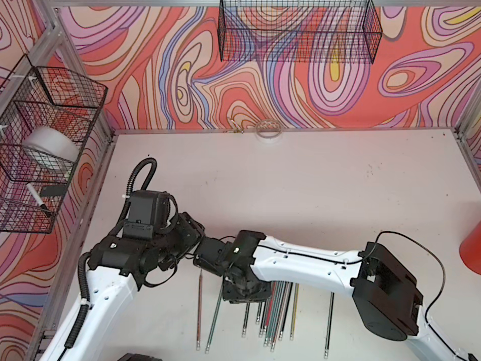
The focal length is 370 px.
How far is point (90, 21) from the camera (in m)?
0.96
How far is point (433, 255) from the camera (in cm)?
55.3
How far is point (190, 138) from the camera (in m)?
1.23
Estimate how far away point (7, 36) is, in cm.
79.6
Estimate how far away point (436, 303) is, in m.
0.55
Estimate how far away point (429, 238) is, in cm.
97.6
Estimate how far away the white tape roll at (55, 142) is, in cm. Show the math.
Endpoints: (31, 131), (79, 152)
Real size ≈ 10.6 cm
Size in pixels = sqrt((79 - 31)^2 + (152 - 131)^2) = 52 px
Distance from the camera = focal length * real size / size in pixels = 370 * 10.6 / 52 = 75.4 cm
